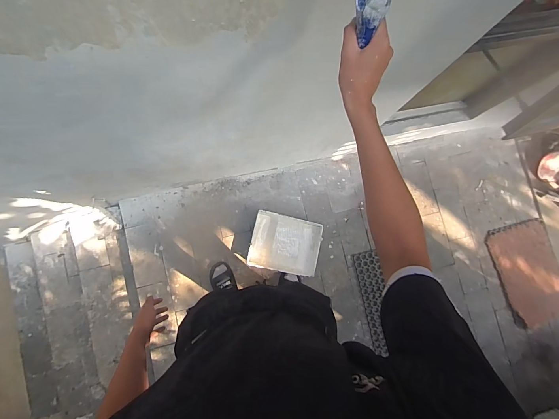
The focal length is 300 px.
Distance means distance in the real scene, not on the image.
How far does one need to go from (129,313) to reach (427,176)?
1859 millimetres

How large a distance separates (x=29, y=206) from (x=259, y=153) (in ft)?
3.957

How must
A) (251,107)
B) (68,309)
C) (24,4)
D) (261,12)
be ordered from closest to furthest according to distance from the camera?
(24,4) < (261,12) < (251,107) < (68,309)

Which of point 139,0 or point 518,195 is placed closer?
point 139,0

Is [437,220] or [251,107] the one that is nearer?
[251,107]

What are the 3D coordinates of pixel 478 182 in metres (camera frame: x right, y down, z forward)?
(1.217, -0.163, 1.825)

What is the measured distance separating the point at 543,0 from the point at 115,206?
189.9cm

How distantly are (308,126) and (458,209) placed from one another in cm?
103.6

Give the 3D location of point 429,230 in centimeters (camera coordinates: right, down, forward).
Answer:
(88.2, 12.4, 175.0)

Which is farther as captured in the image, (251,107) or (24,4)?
(251,107)

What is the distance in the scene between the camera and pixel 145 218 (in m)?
1.560

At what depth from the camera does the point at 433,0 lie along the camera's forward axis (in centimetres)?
78.3

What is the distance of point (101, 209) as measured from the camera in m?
1.522

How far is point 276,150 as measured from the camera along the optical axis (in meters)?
1.601

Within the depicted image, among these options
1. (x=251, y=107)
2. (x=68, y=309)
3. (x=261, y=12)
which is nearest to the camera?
(x=261, y=12)

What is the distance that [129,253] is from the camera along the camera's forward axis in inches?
60.71

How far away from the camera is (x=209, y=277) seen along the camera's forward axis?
151.7cm

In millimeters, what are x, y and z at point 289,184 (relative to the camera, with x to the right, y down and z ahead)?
(55, -139, 1625)

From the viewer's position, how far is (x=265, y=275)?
154.6cm

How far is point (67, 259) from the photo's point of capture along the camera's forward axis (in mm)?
1675

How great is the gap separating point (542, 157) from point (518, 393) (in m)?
1.401

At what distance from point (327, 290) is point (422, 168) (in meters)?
0.913

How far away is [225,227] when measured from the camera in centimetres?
156.2
